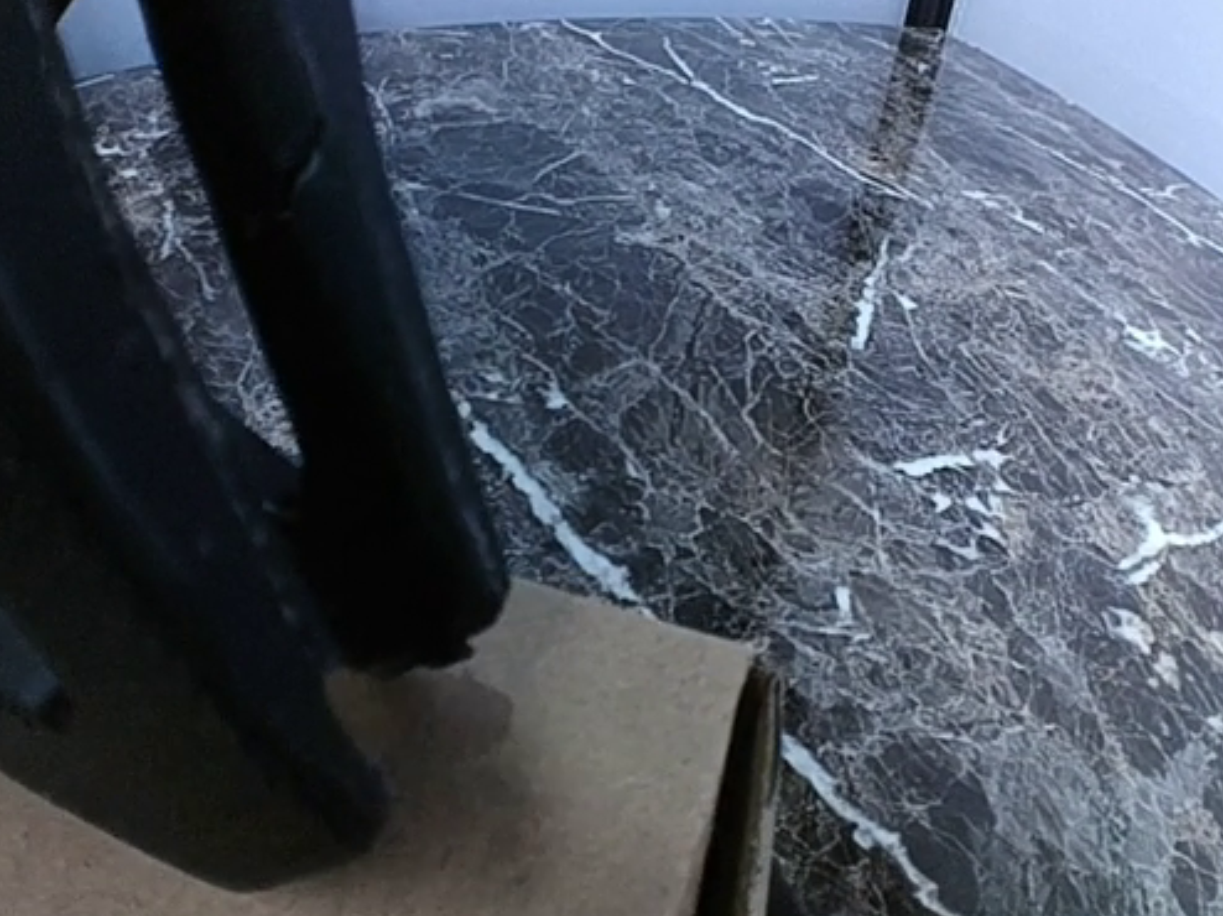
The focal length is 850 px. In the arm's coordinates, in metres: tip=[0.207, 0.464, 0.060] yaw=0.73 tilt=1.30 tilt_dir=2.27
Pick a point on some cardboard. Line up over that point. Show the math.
Cardboard: at (583, 776)
Going straight down, the gripper lands at: (598, 851)
Error right in the picture ≈ -0.006 m
Error up in the picture ≈ -0.011 m, after correcting for the viewing angle (in raw pixels, the point is above the landing spot)
Picture right, in the arm's axes = (cos(yaw), sin(yaw)) = (cos(0.73), sin(0.73)) = (0.745, 0.667)
Picture up, in the arm's axes = (-sin(yaw), cos(yaw)) = (-0.667, 0.745)
Move = error right × picture right + error up × picture up = -0.006 × (0.745, 0.667) + (-0.011) × (-0.667, 0.745) = (0.003, -0.012) m
New position = tip + move = (0.207, 0.464) + (0.003, -0.012) = (0.210, 0.452) m
Length of the move = √(0.003² + (-0.012)²) = 0.012 m
Already lined up (within 0.02 m)? 0.012 < 0.02, so yes
